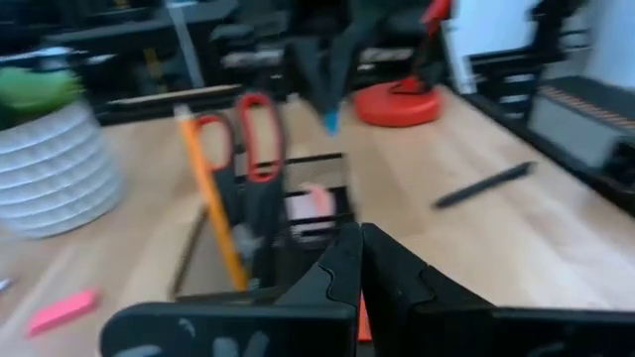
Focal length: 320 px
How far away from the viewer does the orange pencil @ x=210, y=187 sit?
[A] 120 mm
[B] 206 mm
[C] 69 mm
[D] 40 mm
[B]
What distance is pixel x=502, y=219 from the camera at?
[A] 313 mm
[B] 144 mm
[A]
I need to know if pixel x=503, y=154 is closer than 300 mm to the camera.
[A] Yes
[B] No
[B]
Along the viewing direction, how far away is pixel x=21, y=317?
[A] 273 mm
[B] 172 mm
[A]
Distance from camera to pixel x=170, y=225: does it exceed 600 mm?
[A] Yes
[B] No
[B]
